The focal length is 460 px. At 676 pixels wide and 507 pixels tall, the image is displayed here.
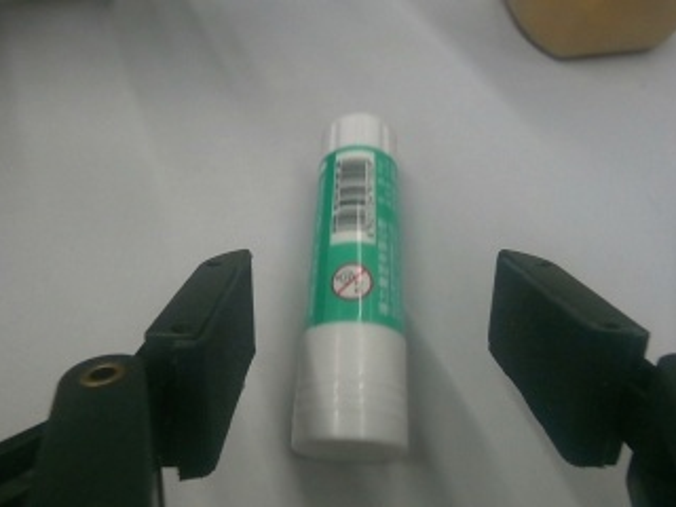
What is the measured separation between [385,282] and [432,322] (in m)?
0.027

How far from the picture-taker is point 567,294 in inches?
3.07

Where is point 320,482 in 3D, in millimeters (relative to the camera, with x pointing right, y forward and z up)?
(-4, 109, -54)

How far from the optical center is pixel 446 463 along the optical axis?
111mm

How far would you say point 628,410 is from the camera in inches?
2.68

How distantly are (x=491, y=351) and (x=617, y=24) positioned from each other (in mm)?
147

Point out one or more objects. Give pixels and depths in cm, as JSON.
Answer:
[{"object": "green-and-white glue stick", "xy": [358, 286], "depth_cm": 10.9}]

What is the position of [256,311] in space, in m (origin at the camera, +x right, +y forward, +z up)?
(-0.024, 0.134, -0.017)

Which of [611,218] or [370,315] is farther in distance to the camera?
[611,218]

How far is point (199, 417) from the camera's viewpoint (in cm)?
6.4

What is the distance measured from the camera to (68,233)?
150 millimetres

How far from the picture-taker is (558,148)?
16.8 centimetres

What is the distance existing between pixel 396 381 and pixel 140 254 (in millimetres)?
92

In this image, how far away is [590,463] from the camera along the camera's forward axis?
0.073 m

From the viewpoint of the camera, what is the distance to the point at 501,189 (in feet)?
0.519

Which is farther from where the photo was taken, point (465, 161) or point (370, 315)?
point (465, 161)

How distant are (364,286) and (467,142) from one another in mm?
88

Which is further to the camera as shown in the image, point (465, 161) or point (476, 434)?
point (465, 161)
